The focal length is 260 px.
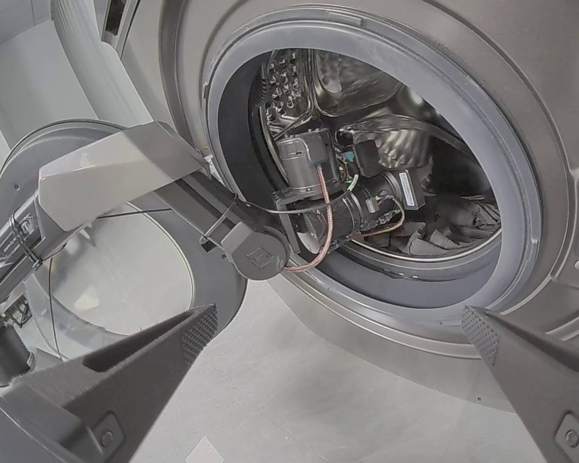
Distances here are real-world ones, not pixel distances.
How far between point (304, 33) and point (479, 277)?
0.24m

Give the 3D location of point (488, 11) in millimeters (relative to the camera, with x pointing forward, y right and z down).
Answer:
(58, 73, -80)

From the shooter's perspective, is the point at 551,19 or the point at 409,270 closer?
the point at 551,19

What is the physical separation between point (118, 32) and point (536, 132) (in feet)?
1.41

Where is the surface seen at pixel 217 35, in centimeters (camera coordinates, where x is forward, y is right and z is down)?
(16.8, -6.2, -14.7)

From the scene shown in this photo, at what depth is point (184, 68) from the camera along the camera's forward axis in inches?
9.03

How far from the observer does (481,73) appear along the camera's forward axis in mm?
78

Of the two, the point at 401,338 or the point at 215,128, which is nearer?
the point at 215,128

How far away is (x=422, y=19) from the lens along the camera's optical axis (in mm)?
78

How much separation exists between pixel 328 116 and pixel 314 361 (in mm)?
569

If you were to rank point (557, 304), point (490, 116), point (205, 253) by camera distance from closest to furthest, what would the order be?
point (490, 116)
point (557, 304)
point (205, 253)

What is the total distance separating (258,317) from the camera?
82.0 cm

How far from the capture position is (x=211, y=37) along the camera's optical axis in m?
0.17

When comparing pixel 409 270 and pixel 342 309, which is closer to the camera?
pixel 409 270

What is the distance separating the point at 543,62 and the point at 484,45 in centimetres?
2.5

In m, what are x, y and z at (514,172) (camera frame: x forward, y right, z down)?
(0.094, 0.105, -0.024)

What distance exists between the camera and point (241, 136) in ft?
0.96

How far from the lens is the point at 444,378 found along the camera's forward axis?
36.2 cm

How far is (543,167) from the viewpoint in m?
0.08

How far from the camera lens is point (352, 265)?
36.1 centimetres

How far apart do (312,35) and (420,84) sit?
0.06m

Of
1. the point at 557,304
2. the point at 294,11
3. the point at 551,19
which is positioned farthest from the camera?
the point at 557,304

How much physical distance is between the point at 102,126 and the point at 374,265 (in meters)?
0.41
